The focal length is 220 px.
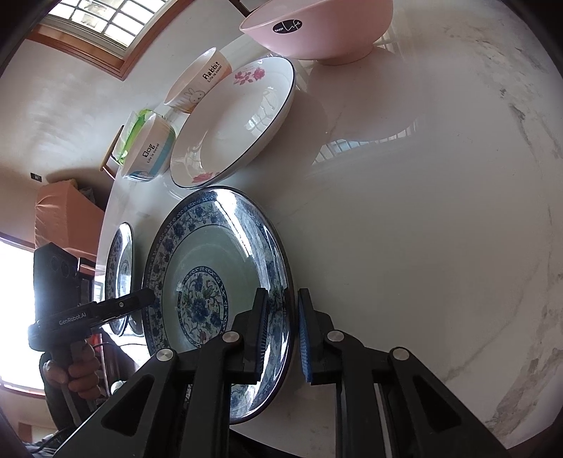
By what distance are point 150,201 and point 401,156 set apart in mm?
344

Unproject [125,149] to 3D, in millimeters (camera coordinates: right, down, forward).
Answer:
(-362, -210, 378)

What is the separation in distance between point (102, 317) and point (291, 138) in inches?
9.26

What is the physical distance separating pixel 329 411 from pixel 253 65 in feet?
1.068

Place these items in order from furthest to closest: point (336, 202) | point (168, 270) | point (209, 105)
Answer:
1. point (209, 105)
2. point (168, 270)
3. point (336, 202)

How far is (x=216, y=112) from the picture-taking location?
9.14 inches

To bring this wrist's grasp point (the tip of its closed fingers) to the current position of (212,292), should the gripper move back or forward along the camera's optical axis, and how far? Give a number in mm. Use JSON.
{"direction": "forward", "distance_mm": 35}

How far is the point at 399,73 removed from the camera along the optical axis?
4.73 inches

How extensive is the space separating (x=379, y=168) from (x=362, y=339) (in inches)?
3.94

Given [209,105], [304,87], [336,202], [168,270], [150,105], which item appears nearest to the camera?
[336,202]

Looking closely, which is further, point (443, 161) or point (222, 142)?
point (222, 142)

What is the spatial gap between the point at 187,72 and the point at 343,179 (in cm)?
33.2

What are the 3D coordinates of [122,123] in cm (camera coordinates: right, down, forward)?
(-113.5, -83.3, 107.7)

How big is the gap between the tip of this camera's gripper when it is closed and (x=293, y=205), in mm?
63

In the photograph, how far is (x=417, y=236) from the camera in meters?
0.099

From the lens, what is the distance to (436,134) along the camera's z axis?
10.0cm

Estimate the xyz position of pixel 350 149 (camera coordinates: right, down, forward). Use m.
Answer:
(0.047, -0.061, 0.132)

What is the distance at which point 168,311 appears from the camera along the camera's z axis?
19.5cm

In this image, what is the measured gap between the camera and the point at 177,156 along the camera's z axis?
0.222 metres

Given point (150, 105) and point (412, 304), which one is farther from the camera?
point (150, 105)

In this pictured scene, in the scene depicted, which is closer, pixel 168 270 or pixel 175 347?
pixel 175 347

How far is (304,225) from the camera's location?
139 millimetres

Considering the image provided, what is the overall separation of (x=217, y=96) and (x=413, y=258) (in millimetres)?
275

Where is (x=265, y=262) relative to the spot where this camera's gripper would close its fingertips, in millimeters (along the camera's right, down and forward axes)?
(-10, -22, 2)

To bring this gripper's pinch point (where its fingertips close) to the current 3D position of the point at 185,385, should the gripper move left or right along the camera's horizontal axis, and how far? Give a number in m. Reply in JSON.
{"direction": "left", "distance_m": 0.037}

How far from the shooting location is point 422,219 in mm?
99

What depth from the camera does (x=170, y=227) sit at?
202mm
